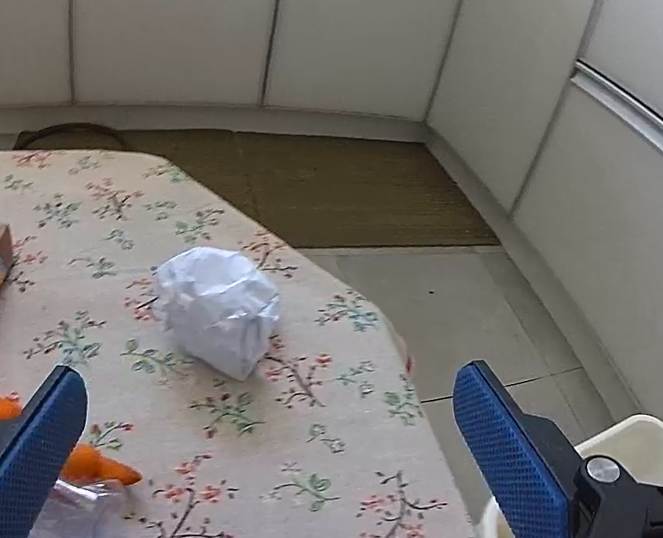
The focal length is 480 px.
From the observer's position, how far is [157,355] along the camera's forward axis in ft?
0.944

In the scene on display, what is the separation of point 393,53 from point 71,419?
103.1cm

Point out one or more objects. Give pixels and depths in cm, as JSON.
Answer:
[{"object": "woven mat", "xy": [343, 191], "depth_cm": 95.5}, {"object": "flowered tablecloth", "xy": [280, 467], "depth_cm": 25.3}]

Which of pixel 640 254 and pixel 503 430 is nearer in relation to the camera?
pixel 503 430

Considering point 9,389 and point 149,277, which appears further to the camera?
point 149,277

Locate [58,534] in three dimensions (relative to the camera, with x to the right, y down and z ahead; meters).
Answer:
(-0.118, 0.123, 0.169)

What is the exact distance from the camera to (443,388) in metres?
0.654

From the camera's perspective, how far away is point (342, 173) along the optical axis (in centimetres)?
100.6

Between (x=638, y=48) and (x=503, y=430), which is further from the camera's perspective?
(x=638, y=48)

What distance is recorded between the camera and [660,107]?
52.0cm

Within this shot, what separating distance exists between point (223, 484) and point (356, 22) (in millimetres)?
913

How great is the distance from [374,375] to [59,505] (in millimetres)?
207

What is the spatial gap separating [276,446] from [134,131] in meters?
0.879

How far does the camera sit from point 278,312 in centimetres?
31.3

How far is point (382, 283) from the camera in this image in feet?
2.583

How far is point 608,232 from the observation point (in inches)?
25.15

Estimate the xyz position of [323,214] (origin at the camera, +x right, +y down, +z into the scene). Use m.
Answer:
(-0.015, -0.101, 0.887)

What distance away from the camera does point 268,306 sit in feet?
0.931
